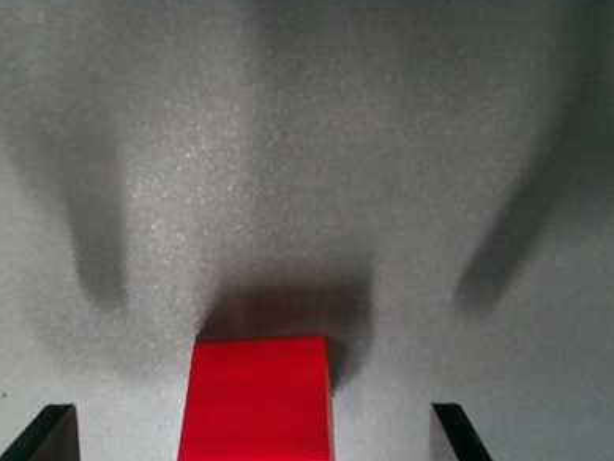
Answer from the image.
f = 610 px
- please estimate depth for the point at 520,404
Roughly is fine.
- About 19 centimetres.
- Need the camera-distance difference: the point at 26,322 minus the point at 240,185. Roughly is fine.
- About 3 centimetres.
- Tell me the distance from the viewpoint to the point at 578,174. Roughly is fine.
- About 13 centimetres.
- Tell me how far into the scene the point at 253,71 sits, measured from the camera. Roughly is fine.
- About 11 centimetres.
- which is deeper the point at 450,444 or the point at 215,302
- The point at 215,302.
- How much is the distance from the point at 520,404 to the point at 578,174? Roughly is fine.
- About 9 centimetres.
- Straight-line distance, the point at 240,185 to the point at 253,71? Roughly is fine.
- About 3 centimetres.
